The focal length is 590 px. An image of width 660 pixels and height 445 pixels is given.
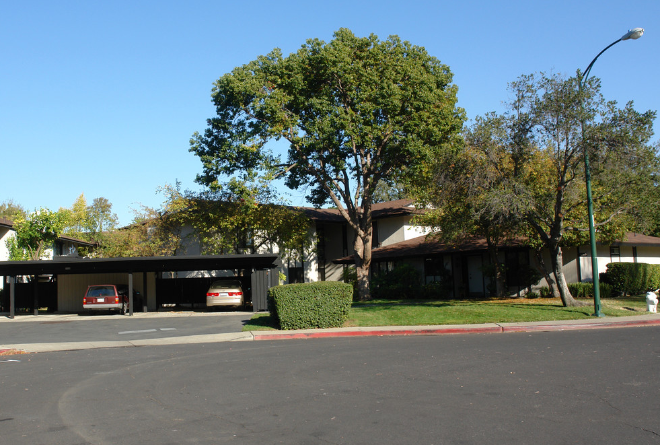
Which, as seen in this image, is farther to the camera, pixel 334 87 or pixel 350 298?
pixel 334 87

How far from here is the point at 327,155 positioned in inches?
1224

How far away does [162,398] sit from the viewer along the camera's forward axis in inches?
345

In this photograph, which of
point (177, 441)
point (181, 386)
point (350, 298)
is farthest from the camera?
point (350, 298)

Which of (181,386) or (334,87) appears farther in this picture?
(334,87)

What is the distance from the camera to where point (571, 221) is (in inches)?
1062

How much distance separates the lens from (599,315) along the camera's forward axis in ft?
68.1

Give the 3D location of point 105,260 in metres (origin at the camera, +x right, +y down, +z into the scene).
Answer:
(-10.40, 1.74, 27.58)

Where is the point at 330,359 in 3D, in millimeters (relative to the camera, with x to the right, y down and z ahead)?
(0, 2854, 12469)

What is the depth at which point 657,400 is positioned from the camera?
7.74 meters

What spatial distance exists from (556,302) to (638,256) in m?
12.8

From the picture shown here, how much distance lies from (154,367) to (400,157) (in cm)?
2140

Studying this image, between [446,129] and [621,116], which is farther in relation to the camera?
[446,129]

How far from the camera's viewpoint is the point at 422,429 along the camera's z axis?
6.65 metres

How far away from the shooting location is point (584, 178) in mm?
22587

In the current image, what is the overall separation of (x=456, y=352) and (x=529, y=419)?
5987 mm

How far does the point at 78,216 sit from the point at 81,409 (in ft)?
182

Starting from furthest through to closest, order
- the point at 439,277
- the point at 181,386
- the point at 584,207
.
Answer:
the point at 439,277 > the point at 584,207 > the point at 181,386

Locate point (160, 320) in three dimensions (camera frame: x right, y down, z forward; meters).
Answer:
(-7.26, 4.20, 25.53)

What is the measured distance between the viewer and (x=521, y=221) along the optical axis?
74.5 feet

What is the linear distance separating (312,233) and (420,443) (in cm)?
3887

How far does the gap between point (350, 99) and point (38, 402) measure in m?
24.1

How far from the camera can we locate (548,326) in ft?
60.9
